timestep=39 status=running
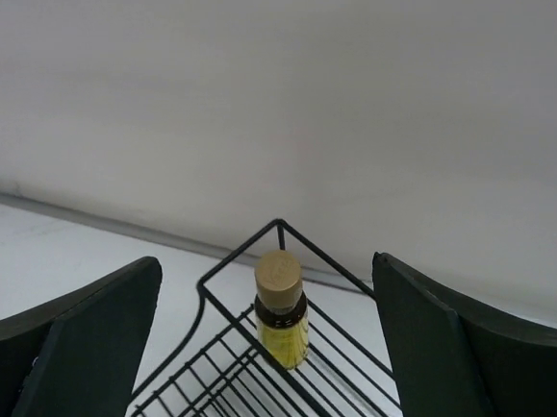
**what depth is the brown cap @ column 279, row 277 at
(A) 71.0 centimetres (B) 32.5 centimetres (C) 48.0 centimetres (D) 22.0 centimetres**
D

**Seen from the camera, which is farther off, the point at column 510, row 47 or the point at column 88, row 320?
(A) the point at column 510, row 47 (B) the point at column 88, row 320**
A

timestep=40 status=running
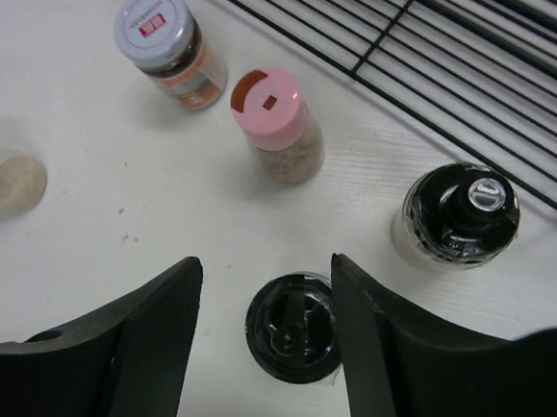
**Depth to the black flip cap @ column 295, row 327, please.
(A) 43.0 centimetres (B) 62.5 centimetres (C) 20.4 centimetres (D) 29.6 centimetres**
C

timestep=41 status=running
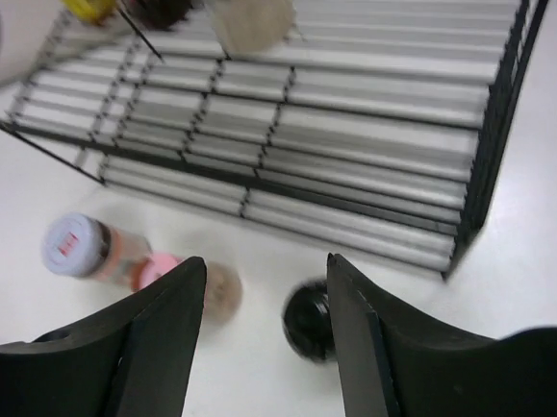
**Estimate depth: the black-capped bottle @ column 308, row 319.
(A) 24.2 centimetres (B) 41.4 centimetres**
A

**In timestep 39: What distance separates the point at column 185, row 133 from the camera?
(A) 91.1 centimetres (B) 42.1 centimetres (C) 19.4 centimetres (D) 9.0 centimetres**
B

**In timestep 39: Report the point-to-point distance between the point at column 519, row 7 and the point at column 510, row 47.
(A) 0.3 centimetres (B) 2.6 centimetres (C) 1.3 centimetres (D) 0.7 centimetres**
B

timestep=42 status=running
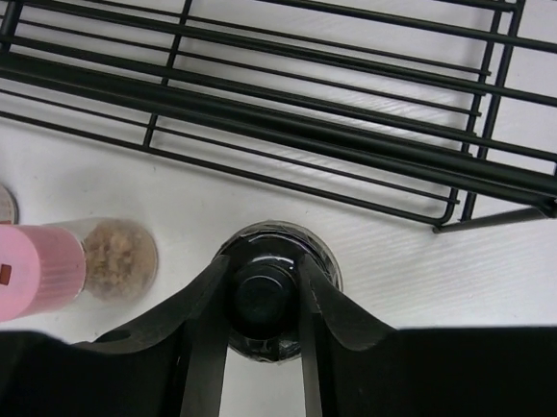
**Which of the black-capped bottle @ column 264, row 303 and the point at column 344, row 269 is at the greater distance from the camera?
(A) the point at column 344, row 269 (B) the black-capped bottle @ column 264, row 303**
A

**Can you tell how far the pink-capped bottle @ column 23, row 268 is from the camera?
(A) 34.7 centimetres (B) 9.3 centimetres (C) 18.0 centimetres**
C

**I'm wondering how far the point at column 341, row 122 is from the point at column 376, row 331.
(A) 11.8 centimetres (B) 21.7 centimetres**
B

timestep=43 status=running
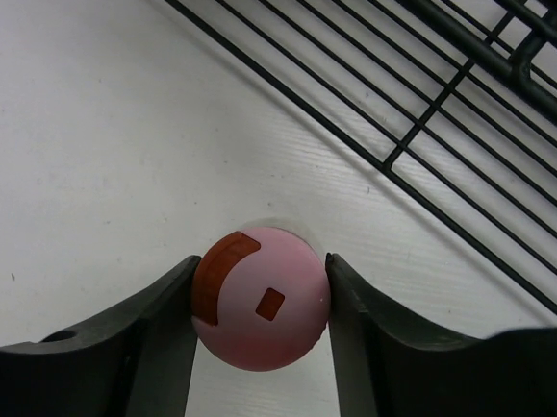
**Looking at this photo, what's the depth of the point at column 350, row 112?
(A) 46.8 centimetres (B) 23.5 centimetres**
B

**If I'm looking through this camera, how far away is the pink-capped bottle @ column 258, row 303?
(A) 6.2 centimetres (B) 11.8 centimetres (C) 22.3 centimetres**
B

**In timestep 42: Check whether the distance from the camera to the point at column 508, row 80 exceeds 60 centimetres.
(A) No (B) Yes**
A

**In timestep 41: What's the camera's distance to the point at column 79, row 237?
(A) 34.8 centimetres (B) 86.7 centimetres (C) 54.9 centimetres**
A

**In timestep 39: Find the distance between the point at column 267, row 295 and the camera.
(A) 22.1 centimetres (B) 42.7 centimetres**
A

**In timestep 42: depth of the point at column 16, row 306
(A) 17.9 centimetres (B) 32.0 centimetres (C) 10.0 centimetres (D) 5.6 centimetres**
A

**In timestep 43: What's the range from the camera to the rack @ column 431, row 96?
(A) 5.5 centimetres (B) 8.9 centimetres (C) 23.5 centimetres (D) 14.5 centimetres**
C

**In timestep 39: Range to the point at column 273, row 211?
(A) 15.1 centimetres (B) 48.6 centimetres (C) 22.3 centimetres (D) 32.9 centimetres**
B

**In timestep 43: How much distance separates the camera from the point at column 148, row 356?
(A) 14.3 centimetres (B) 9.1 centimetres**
B

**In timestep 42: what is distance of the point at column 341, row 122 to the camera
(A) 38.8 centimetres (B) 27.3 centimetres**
B

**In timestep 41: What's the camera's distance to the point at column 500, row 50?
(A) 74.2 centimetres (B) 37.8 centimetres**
B

